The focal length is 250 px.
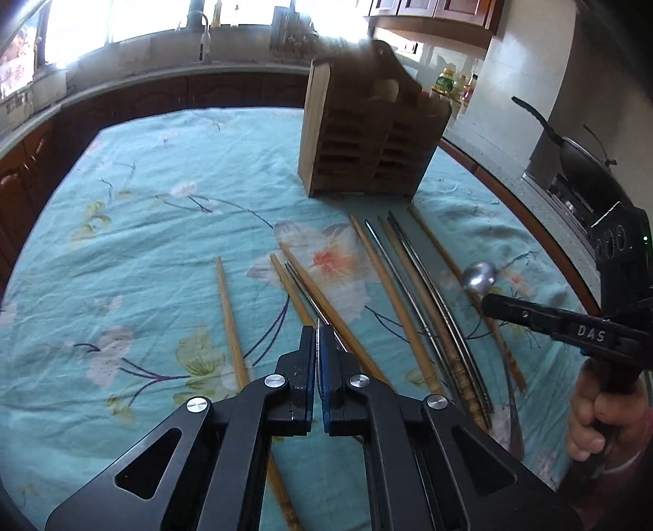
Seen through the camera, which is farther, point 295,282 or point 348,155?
point 348,155

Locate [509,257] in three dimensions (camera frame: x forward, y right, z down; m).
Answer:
(0.267, 0.266, -0.014)

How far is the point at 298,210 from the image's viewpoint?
0.235 m

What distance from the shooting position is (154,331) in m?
0.132

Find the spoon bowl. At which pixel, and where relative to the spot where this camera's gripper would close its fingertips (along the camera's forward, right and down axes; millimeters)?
(478,277), offset (47, 137, -27)

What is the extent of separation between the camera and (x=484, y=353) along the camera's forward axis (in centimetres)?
16.5

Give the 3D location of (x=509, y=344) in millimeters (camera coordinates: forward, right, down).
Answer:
(175, 181, 71)

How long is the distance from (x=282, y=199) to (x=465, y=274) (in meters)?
0.187

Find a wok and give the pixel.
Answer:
[588, 163]

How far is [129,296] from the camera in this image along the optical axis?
14.1 centimetres

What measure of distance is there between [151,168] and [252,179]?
13.9cm

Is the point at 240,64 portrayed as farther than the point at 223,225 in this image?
Yes

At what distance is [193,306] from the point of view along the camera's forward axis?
150 millimetres

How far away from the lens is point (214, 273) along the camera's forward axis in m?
0.171

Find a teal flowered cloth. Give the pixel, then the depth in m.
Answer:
(143, 228), 0.184 m

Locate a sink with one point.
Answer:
(203, 44)

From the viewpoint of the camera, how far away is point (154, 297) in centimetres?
14.7

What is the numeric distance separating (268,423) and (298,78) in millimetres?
1299

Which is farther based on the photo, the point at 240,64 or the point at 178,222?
the point at 240,64

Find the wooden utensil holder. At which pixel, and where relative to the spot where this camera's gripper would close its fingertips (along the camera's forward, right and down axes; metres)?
(367, 138), offset (0.088, 0.052, -0.160)

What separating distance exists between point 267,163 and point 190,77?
98.9 centimetres

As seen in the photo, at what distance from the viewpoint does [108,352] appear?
113mm
